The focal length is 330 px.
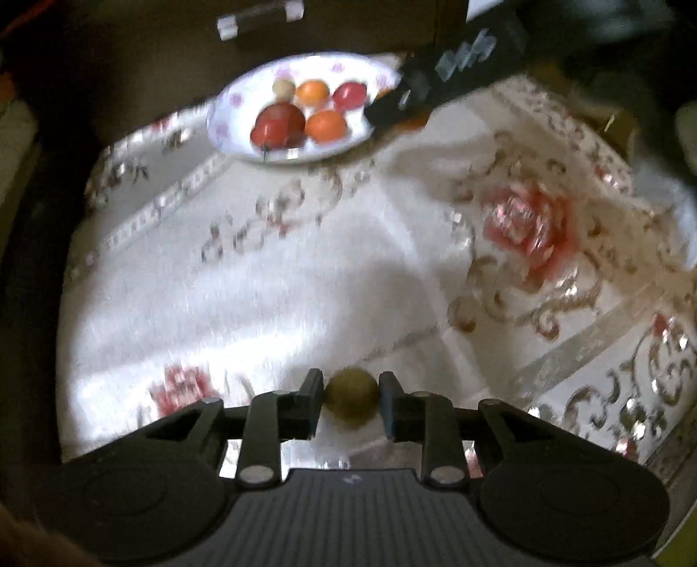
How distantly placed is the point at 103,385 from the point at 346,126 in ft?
0.876

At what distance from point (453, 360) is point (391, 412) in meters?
0.081

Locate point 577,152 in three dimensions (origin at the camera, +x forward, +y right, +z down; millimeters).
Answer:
(241, 228, -151)

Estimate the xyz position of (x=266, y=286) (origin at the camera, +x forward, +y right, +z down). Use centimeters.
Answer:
(20.1, -5.3, -1.1)

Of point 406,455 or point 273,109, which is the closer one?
point 406,455

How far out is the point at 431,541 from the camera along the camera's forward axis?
0.137 ft

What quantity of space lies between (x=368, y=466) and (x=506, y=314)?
0.120 metres

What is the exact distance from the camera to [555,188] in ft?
0.730

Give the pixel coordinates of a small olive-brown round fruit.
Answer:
[352, 399]

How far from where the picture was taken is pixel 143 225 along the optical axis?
231mm

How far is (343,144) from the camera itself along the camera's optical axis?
8.60 inches

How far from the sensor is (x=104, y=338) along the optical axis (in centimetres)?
18.7

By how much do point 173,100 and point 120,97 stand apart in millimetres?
67

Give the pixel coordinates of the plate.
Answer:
(227,127)

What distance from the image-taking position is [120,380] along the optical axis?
0.174 metres

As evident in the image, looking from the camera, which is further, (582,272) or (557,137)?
(557,137)

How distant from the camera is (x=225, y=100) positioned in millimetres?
257

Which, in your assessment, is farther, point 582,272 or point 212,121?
point 212,121

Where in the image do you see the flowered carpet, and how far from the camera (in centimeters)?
(261, 284), 20.2 centimeters

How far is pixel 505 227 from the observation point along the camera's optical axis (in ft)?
0.689
